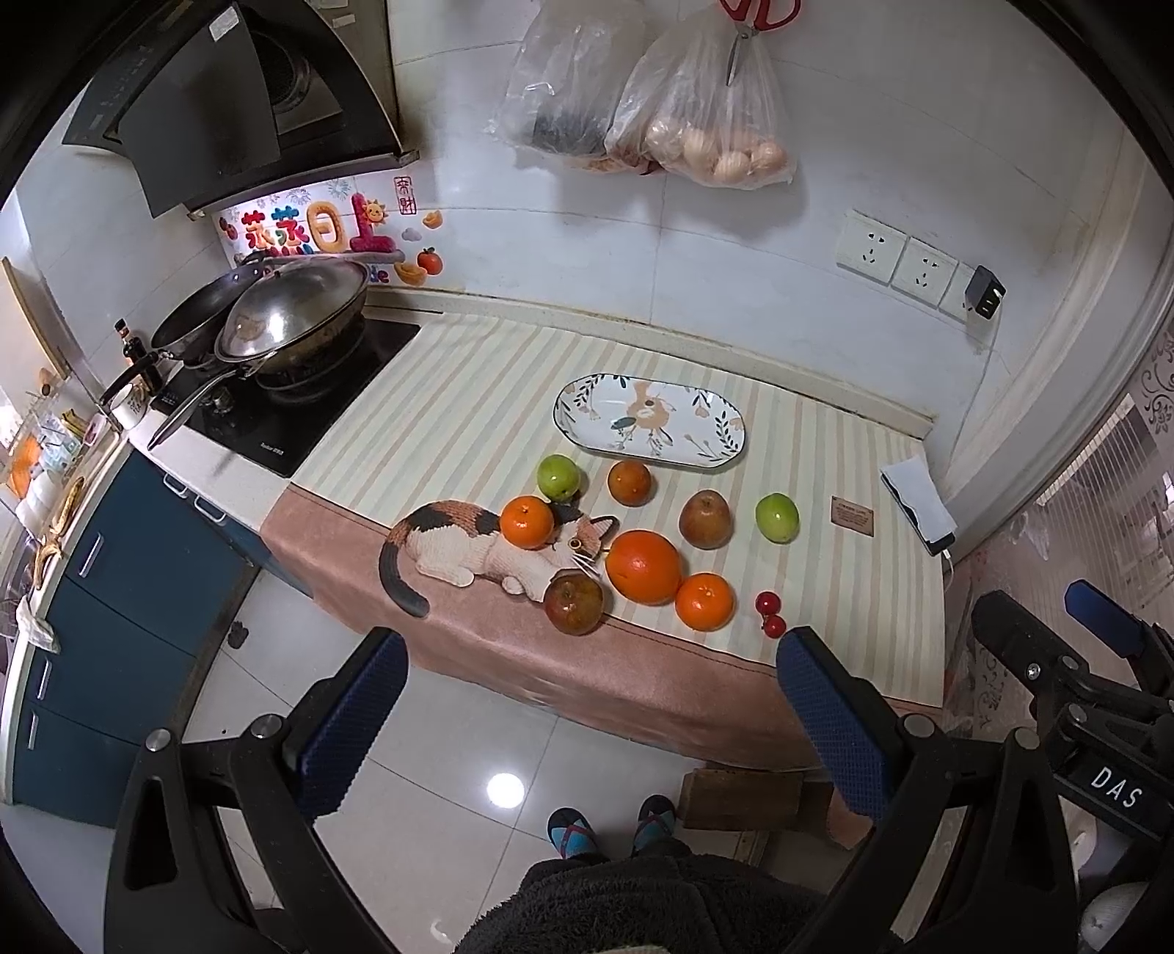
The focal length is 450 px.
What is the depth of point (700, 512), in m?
0.508
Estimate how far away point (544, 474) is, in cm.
54.9
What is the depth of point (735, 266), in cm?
59.0
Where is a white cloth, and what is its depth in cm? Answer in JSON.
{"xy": [919, 505], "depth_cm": 56.2}
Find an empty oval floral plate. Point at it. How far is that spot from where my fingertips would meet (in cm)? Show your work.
Where the fingertips would meet: at (589, 615), depth ≈ 13.1 cm
Empty oval floral plate: at (648, 420), depth ≈ 65.2 cm
Ahead = object depth - fingertip depth = 65.2 - 13.1 = 52.1 cm
Right of the fingertips ≈ 8.5 cm
Down from the fingertips ≈ -14.8 cm
Distance = √(ahead² + right² + down²) = √(52.1² + 8.5² + (-14.8)²) = 54.8 cm
